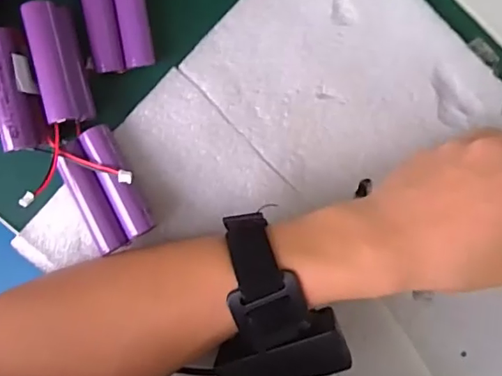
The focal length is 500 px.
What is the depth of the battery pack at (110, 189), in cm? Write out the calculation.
Endpoints: (76, 136), (129, 242)
Real size ≈ 6.7 cm
Size in pixels = √((129 − 76)² + (242 − 136)²) = 119 px
Distance = focal length × real size ÷ size in pixels = 500 × 6.7 ÷ 119 = 28.2 cm
